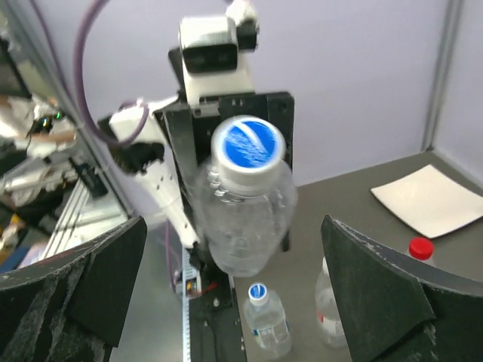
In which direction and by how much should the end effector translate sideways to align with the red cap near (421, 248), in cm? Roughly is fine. Right 27 cm
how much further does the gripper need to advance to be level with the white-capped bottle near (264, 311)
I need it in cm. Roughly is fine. 7 cm
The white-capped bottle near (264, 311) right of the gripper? Yes
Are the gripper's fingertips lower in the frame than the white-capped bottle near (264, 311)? No
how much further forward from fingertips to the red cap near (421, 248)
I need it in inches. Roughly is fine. 5 in
